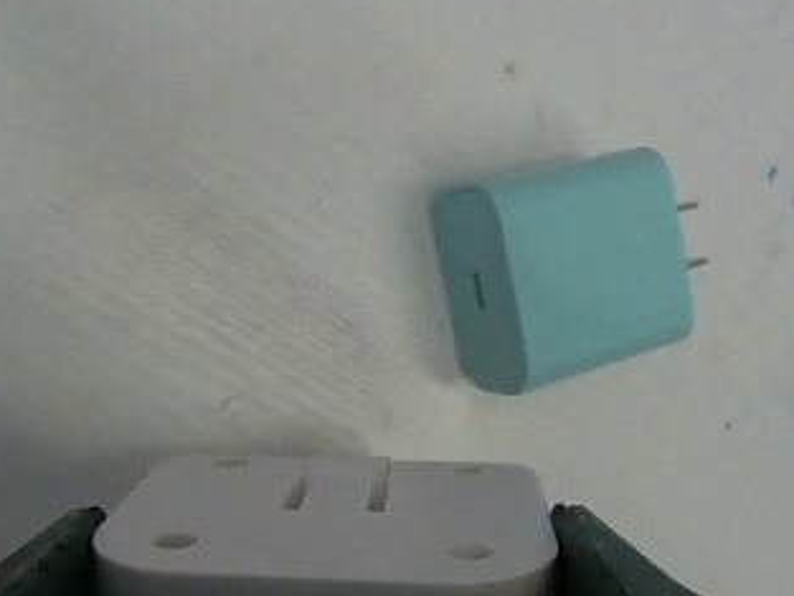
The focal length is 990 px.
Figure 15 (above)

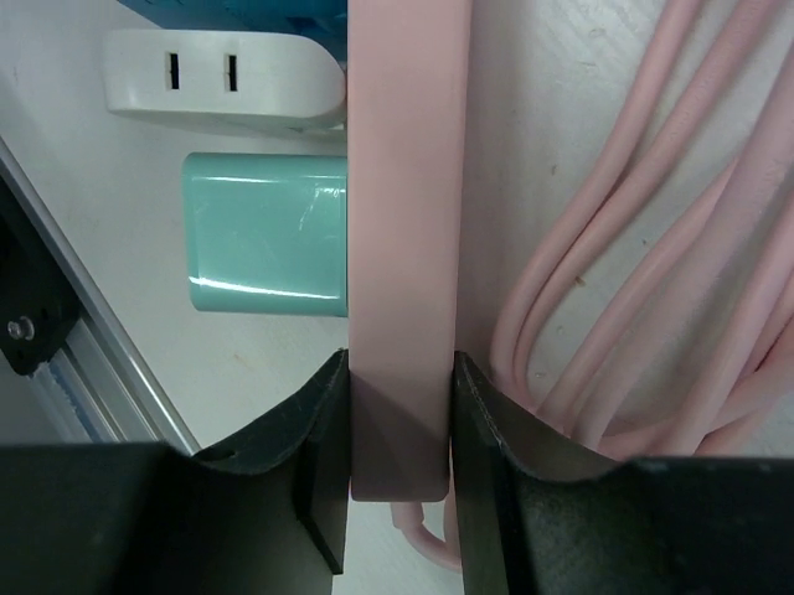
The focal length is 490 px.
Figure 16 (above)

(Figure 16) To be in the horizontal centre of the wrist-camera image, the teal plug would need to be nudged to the right.
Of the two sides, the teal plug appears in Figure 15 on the right.
